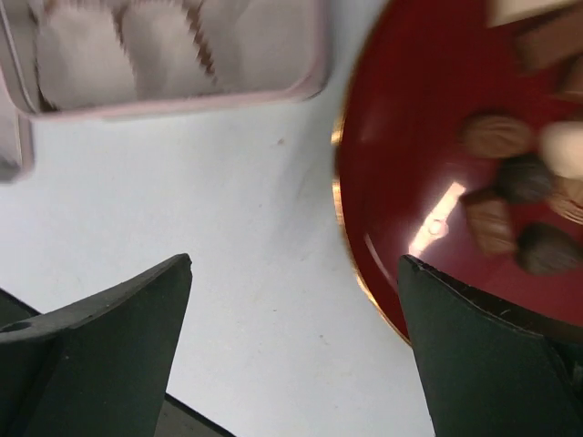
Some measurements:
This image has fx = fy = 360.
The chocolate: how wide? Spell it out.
twenty-three millimetres
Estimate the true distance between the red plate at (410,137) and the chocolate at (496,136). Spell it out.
forty-five millimetres
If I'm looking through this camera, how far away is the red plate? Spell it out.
two hundred eleven millimetres
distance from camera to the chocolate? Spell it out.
one hundred eighty-eight millimetres
